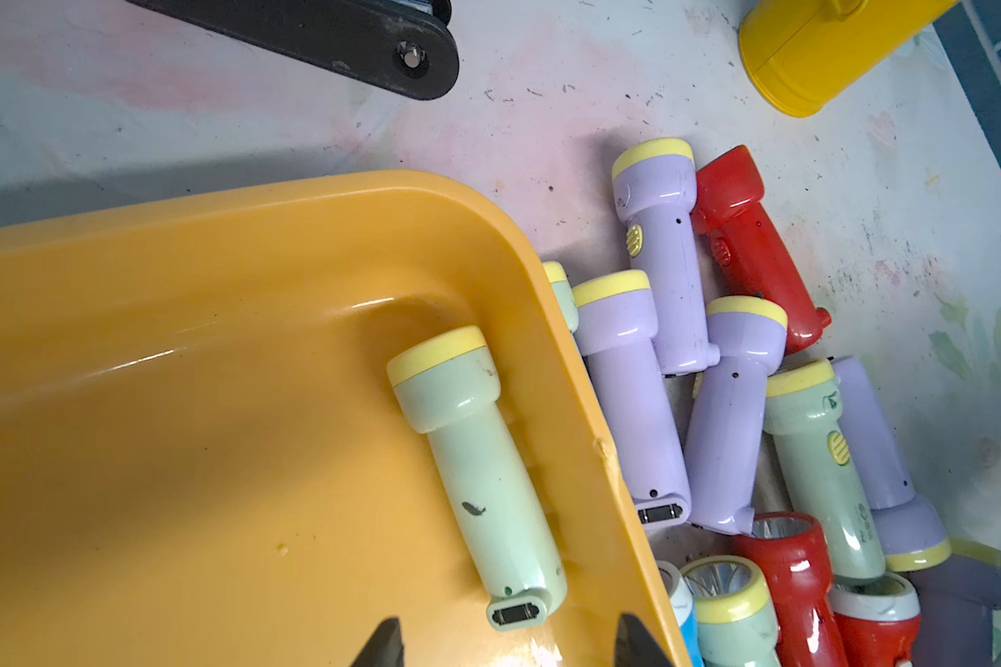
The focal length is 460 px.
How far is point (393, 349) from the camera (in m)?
0.225
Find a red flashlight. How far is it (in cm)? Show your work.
Position in the image: (748, 249)
Endpoints: (708, 163), (800, 350)
Apparent span = √((800 − 708)² + (350 − 163)²) = 208 px
Real span ≈ 11.8 cm
Depth = focal length × real span / apparent span = 460 × 11.8 / 208 = 26.1 cm
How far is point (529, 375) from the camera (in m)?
0.199
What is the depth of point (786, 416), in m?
0.264
